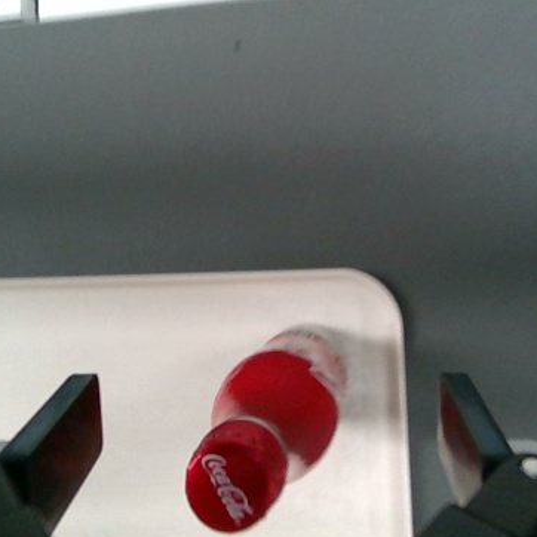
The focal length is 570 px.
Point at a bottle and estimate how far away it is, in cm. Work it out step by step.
Position in the image: (278, 404)
Endpoints: (223, 386), (308, 471)
Apparent span = sqrt((308 - 223)**2 + (471 - 386)**2) = 120 px
Physical span ~ 5.1 cm
Depth = focal length * physical span / apparent span = 570 * 5.1 / 120 = 24.2 cm
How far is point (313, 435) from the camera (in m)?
0.241
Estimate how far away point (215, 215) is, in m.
0.362
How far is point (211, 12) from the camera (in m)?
0.383
